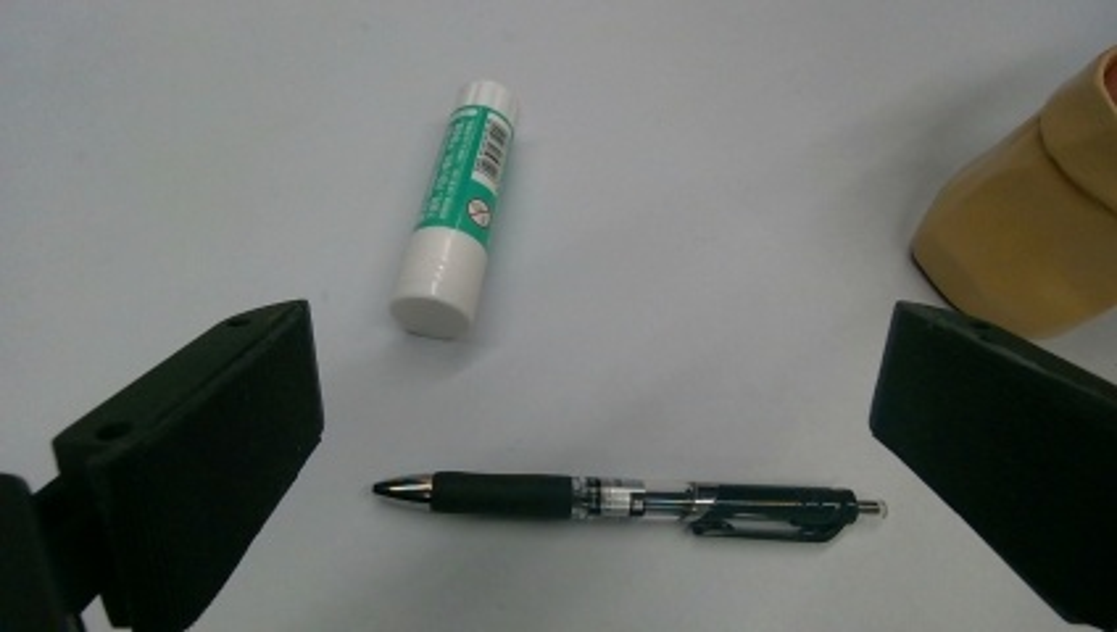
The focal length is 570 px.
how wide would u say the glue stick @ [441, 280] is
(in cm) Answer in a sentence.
The true width of the glue stick @ [441, 280] is 2.2 centimetres.
